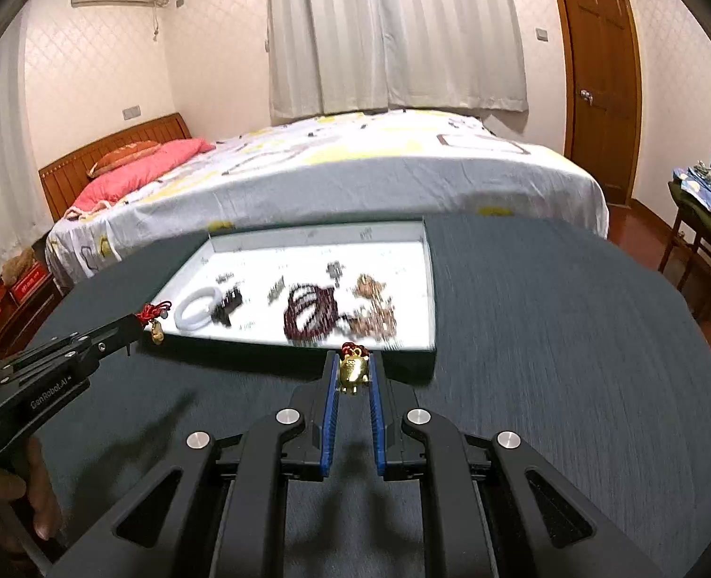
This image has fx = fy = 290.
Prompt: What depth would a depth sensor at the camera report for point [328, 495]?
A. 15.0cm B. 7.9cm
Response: A

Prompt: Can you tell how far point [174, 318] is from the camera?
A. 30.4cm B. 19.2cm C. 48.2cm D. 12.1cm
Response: A

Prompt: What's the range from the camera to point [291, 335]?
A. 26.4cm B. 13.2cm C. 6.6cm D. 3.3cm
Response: A

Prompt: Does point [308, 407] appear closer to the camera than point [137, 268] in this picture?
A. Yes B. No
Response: A

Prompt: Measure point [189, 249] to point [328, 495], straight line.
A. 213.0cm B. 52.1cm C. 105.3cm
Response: B

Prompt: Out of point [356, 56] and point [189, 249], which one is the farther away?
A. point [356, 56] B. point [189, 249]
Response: A

